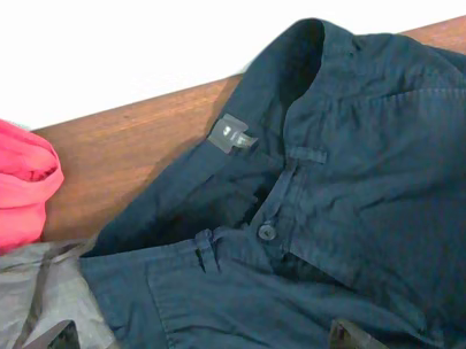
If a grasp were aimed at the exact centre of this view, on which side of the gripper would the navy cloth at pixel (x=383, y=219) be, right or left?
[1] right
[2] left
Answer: 1
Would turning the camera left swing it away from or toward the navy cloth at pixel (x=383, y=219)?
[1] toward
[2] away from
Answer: 2
